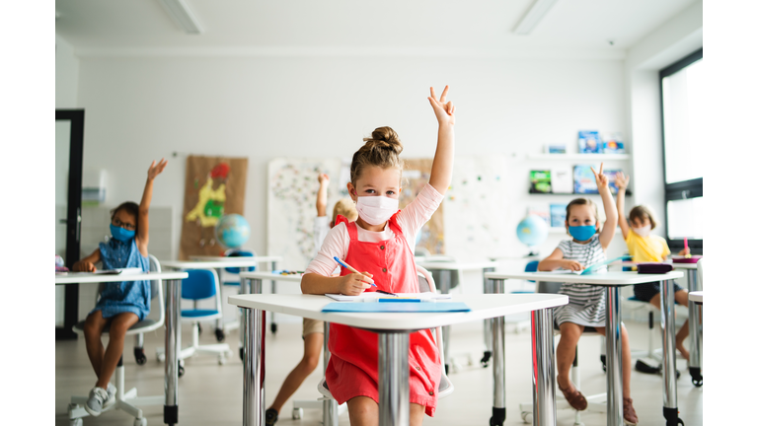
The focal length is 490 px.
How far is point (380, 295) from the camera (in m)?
1.11
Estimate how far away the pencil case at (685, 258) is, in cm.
290.4
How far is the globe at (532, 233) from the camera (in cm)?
445.5
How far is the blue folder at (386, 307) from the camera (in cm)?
93.4
